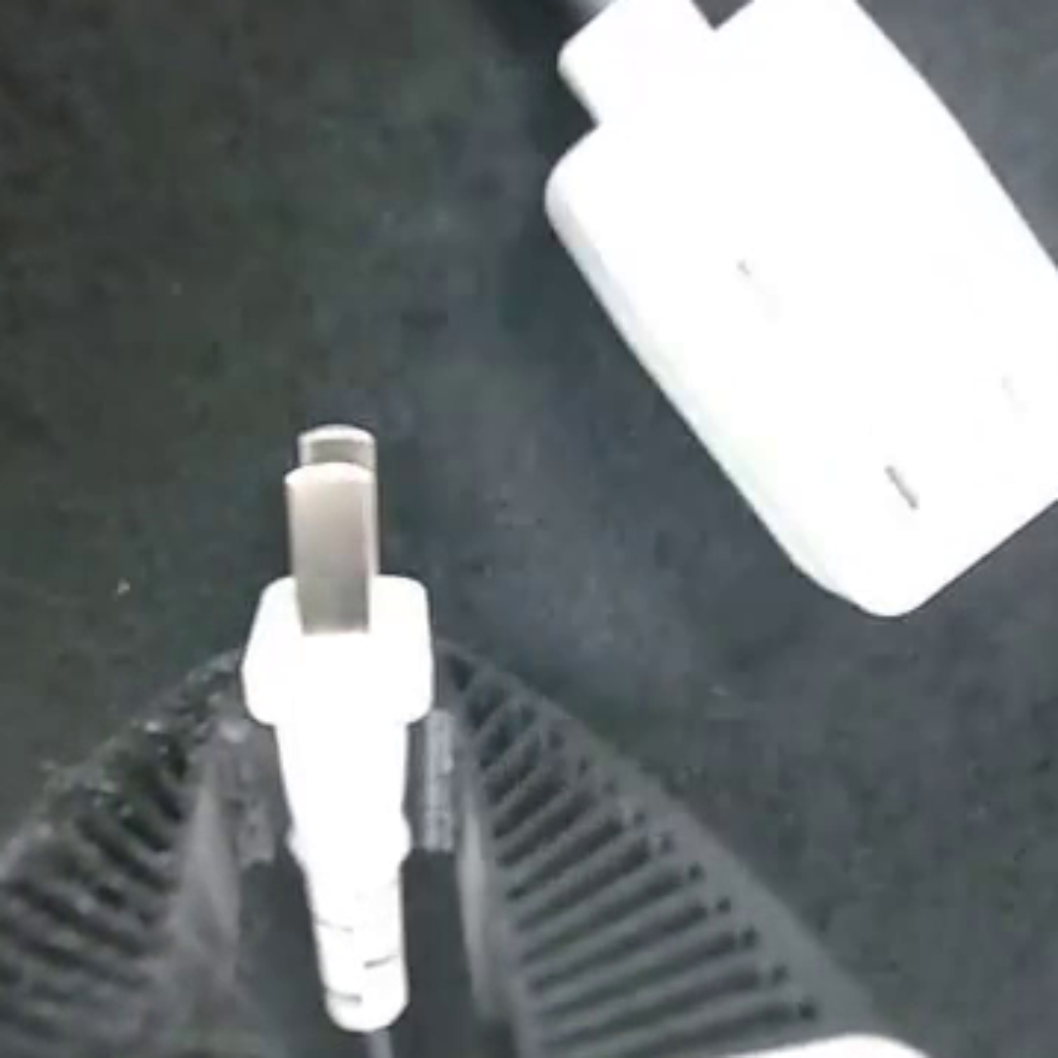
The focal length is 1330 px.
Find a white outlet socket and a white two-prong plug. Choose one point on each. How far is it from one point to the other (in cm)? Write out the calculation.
White outlet socket: pixel (847, 299), depth ≈ 11.6 cm
White two-prong plug: pixel (337, 623), depth ≈ 11.7 cm
Offset across the image ≈ 5.2 cm
Depth offset = 11.7 - 11.6 = 0.1 cm
Straight-line distance = √(offset across the image² + depth offset²) = √(5.2² + 0.1²) = 5.2 cm
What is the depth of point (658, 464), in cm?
13.5
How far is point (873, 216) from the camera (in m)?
0.12
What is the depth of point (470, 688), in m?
0.12
